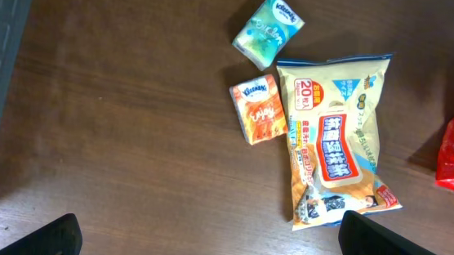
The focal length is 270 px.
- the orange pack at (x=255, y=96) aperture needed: 53 mm.
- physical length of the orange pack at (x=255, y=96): 75 mm.
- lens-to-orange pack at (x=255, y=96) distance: 311 mm.
